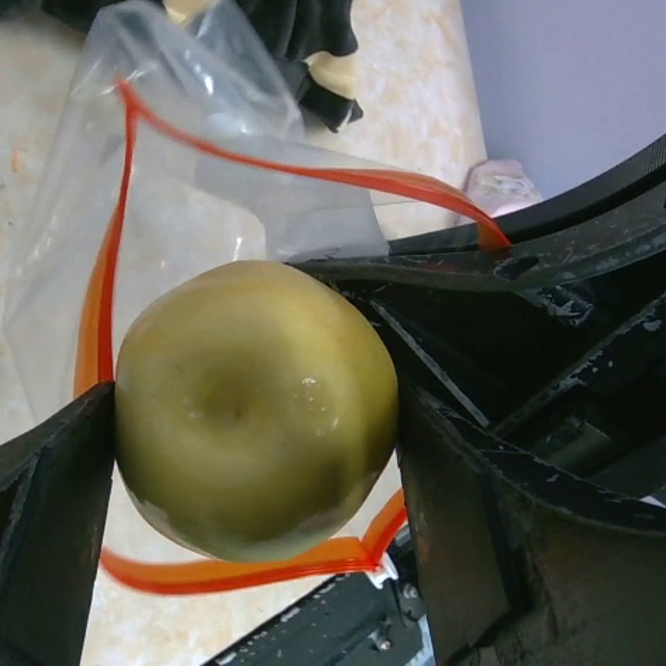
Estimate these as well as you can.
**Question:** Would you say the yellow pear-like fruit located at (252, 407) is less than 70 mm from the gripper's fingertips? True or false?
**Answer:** True

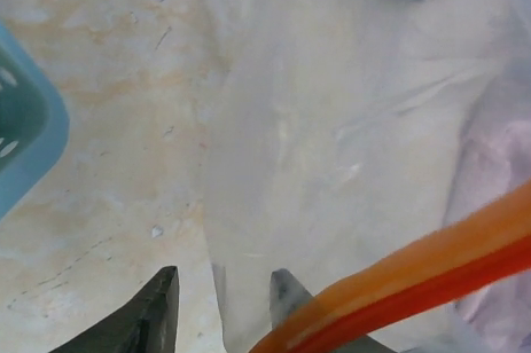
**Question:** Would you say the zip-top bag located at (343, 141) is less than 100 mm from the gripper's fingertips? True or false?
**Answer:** False

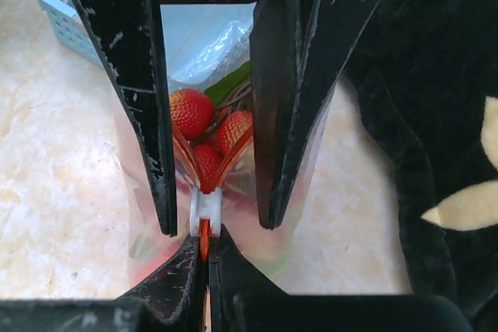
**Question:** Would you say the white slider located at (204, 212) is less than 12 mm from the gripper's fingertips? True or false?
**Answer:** False

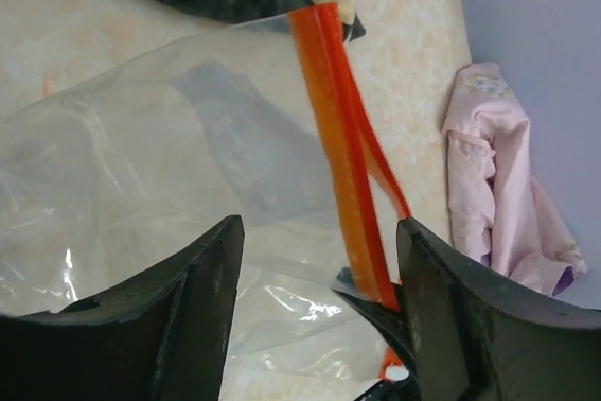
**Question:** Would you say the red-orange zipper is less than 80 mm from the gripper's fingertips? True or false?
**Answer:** True

